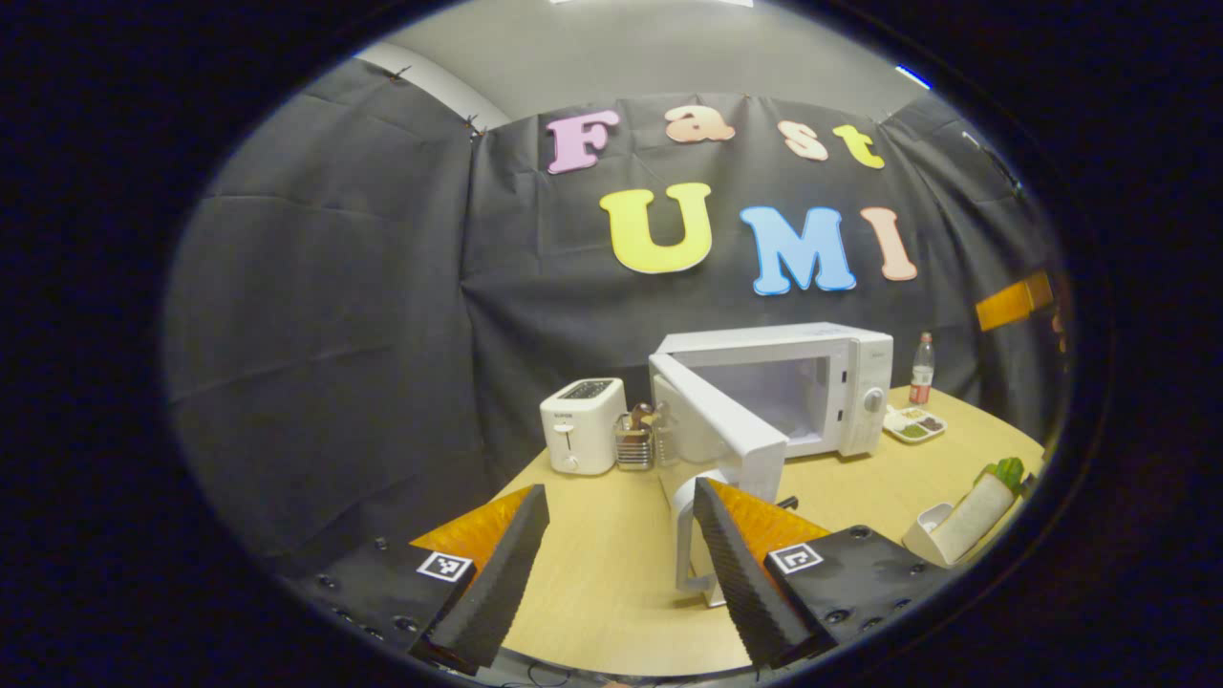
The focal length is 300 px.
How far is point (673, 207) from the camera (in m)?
0.88
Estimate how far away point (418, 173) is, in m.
0.72
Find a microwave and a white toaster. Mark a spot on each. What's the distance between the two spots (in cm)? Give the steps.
Microwave: pixel (800, 390), depth ≈ 59.9 cm
White toaster: pixel (579, 412), depth ≈ 57.0 cm
Offset across the image ≈ 49.3 cm
Depth offset = 59.9 - 57.0 = 2.9 cm
Total distance = √(offset across the image² + depth offset²) = √(49.3² + 2.9²) = 49.4 cm
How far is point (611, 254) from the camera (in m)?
0.91
